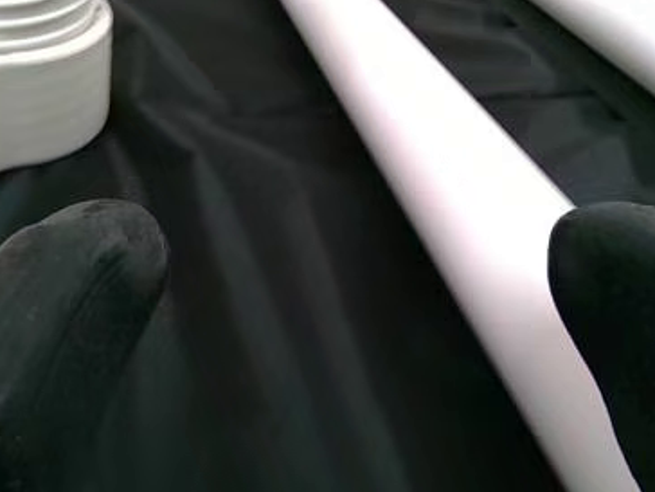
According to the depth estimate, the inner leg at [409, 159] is 196 mm from the camera.
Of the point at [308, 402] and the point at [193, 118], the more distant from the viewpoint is the point at [193, 118].
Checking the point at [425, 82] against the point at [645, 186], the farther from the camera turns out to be the point at [645, 186].
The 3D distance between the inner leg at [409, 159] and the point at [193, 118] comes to 88 mm.
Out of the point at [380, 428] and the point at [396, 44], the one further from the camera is the point at [396, 44].
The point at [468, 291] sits 167 mm from the camera.
